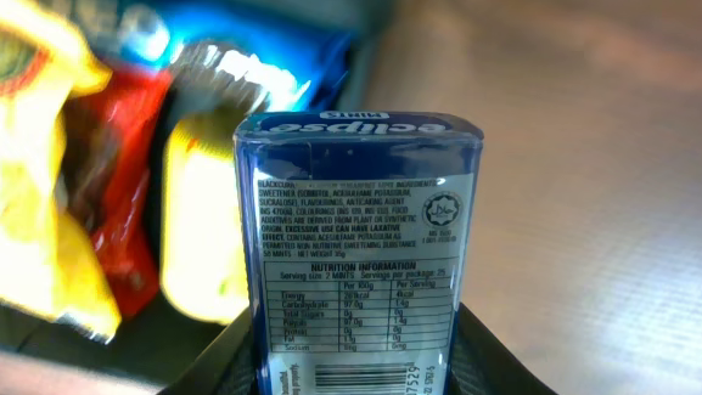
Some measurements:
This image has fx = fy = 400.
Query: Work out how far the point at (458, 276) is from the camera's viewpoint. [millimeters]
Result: 69
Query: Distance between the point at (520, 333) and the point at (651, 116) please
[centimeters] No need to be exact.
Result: 16
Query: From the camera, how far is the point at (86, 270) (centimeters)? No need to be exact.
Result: 17
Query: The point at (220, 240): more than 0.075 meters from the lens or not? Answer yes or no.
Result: yes
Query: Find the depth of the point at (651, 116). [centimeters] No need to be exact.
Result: 19
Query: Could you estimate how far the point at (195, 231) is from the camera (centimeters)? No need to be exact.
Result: 16
